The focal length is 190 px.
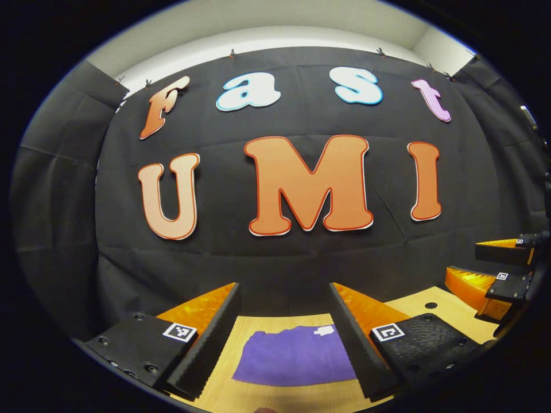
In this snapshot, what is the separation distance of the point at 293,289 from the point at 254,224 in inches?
11.06

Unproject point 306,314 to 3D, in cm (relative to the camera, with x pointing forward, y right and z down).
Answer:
(57.4, 11.3, 46.1)

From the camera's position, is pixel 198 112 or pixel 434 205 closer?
pixel 434 205

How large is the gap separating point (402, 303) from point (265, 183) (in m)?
0.72

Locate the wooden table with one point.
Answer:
[254, 396]

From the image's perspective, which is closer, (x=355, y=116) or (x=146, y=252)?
(x=355, y=116)

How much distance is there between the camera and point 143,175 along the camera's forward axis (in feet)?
1.82

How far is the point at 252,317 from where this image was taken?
598 millimetres

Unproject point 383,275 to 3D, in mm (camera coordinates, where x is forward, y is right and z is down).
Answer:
(517, 372, 270)

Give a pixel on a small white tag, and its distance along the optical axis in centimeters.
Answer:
[324, 330], 44.8 centimeters

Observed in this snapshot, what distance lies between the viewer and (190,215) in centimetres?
53.6

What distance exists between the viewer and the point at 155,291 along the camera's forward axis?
23.07 inches

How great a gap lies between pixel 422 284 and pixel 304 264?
0.53 metres

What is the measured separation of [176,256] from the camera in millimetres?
562

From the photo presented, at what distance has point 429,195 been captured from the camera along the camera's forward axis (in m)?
0.46

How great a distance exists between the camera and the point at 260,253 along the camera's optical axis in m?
0.53

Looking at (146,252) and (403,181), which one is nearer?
(403,181)

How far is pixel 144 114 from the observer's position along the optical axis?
56.9 cm

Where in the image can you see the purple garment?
[294, 357]

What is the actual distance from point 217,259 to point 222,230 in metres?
0.12
